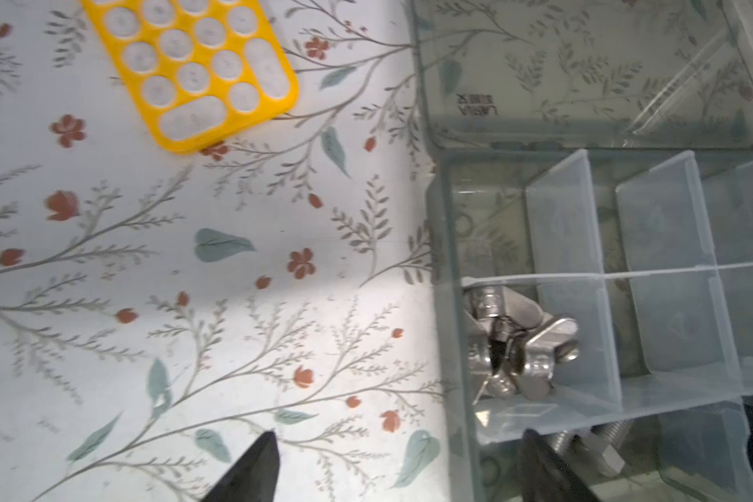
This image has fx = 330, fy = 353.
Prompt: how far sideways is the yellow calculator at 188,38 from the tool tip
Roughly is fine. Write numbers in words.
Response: Left by twelve centimetres.

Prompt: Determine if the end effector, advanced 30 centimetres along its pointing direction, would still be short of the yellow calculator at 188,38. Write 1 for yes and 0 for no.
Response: 0

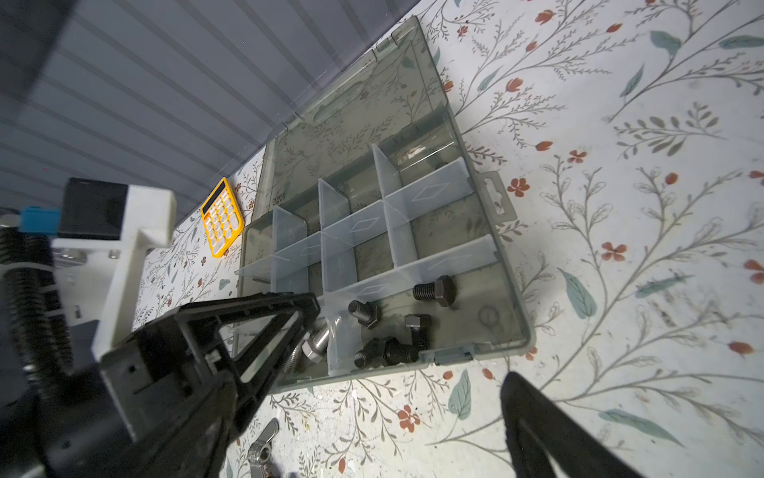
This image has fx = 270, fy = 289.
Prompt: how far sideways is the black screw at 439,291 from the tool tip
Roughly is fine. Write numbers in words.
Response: Right by six centimetres.

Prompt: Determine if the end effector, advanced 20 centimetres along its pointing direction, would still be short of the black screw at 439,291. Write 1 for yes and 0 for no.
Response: 0

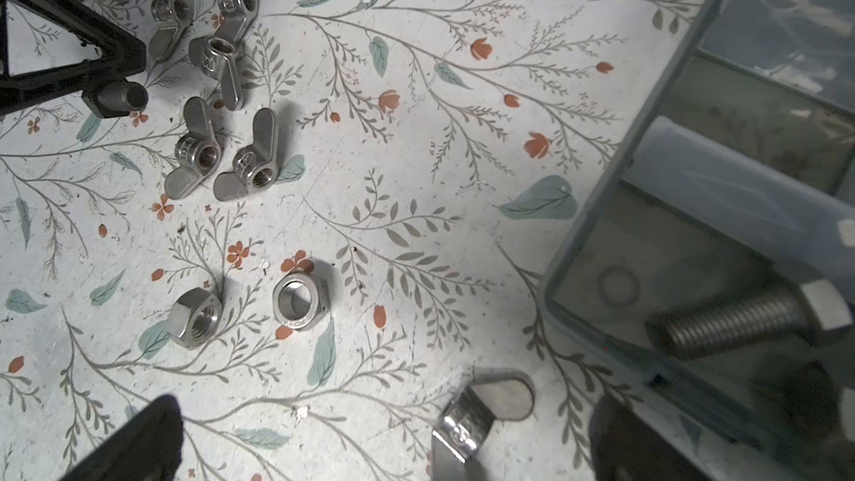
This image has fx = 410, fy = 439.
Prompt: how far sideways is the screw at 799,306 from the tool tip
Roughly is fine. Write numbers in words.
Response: Right by fourteen centimetres.

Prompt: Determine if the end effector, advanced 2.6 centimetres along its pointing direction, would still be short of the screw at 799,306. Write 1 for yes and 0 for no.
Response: 1

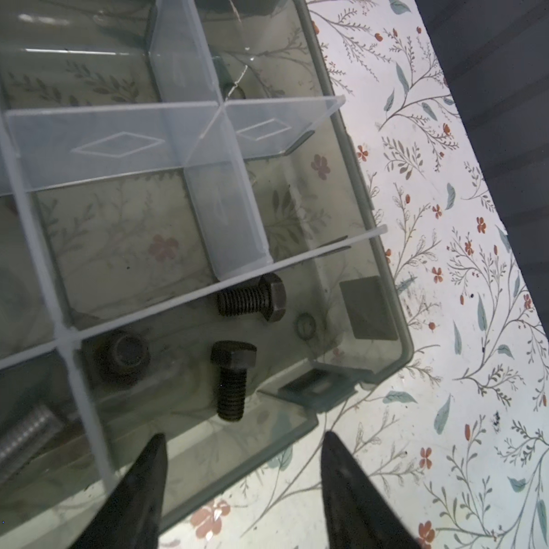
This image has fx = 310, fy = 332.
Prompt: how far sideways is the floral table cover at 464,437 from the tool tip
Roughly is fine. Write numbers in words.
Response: Right by eighteen centimetres.

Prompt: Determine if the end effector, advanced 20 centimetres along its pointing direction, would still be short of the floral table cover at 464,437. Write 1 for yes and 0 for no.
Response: 0

